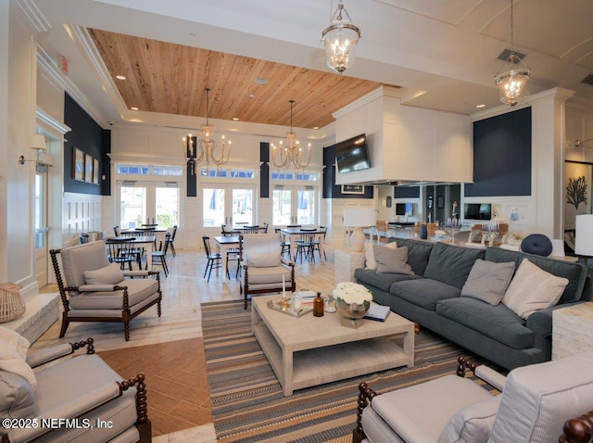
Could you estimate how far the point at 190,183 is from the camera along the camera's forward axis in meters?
9.63

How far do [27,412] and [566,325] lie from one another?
3273mm

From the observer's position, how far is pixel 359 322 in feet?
8.77

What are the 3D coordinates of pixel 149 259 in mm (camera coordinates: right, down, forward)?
(-2736, 699, 5770)

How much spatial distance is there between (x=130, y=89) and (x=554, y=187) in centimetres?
861

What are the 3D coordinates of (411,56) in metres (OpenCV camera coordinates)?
(1.71, -2.44, 4.60)

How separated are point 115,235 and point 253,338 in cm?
572

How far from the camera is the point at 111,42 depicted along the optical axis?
4.67 meters

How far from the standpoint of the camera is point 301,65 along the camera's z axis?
4574 mm

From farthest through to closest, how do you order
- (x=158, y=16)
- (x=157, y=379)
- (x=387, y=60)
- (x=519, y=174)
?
1. (x=519, y=174)
2. (x=387, y=60)
3. (x=158, y=16)
4. (x=157, y=379)

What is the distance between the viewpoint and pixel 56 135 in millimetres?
5078

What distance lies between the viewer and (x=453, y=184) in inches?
311

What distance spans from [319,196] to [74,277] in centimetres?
862

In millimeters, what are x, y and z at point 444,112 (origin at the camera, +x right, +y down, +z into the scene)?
(3255, -2398, 6820)

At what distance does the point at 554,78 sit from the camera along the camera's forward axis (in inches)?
208

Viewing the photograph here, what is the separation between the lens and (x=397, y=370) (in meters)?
2.67

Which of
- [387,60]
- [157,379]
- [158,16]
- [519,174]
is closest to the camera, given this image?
[157,379]

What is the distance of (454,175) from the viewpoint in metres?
6.97

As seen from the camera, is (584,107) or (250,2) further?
(584,107)

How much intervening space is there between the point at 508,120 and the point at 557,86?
0.92 meters

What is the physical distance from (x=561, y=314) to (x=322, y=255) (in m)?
6.15

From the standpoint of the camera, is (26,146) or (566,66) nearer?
(26,146)

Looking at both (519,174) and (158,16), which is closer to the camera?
(158,16)
